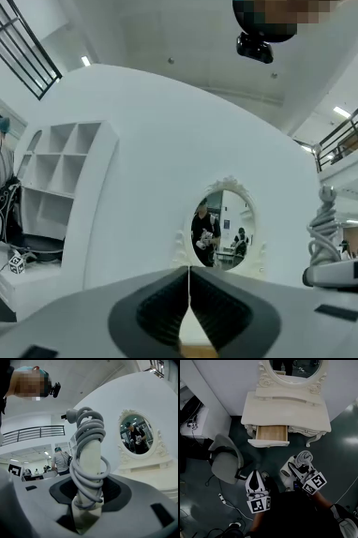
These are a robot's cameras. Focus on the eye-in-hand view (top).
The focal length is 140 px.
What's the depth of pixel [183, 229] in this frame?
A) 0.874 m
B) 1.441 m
A
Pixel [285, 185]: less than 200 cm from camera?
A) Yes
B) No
A
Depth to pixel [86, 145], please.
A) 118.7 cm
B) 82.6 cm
A
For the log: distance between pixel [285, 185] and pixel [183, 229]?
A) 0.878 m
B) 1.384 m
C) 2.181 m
A
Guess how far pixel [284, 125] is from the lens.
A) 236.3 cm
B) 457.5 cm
B
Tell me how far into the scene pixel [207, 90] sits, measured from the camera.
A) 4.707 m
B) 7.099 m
A
